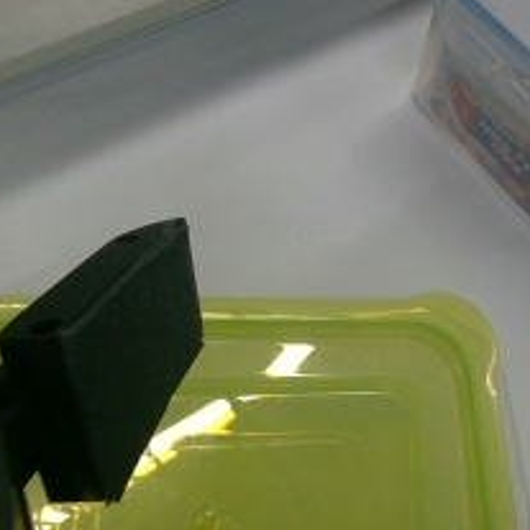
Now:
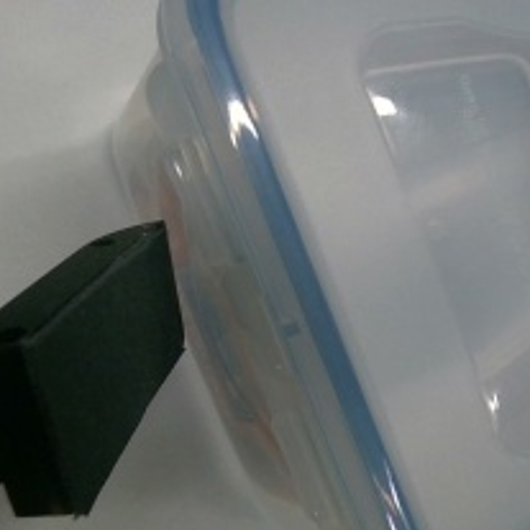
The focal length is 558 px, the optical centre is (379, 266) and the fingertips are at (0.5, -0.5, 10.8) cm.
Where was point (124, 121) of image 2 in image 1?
[419, 80]
